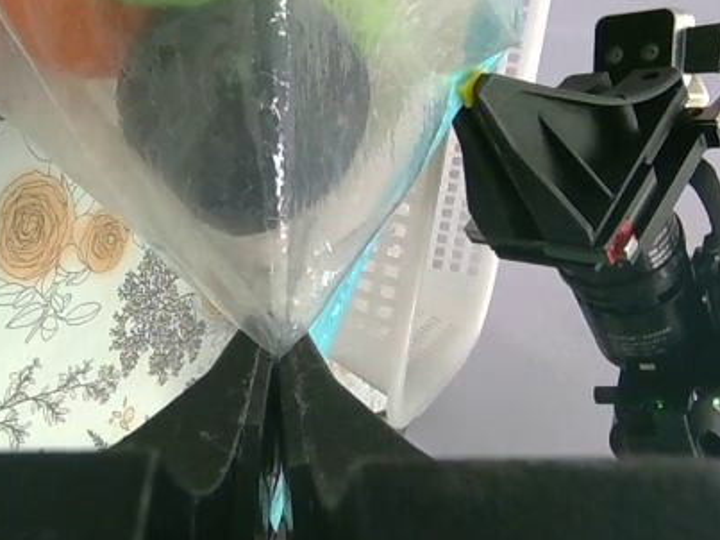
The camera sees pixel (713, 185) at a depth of 334mm.
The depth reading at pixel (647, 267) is 329mm.
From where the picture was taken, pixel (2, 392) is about 240mm away.
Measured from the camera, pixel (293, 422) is 89mm away.
